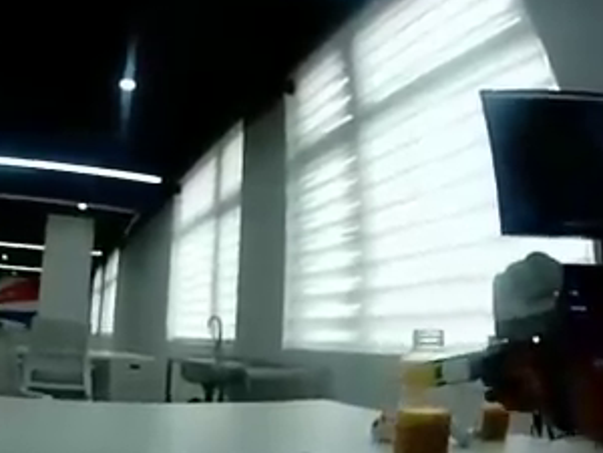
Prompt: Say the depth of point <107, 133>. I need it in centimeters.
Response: Around 362.2 centimeters.

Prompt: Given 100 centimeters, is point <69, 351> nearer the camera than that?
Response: Nope.

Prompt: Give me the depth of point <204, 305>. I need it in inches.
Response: Around 136.2 inches.

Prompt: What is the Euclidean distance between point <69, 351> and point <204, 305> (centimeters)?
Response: Around 123.8 centimeters.

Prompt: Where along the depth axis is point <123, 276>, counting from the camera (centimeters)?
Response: Around 567.6 centimeters.

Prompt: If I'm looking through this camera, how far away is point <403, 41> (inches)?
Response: Around 78.3 inches.

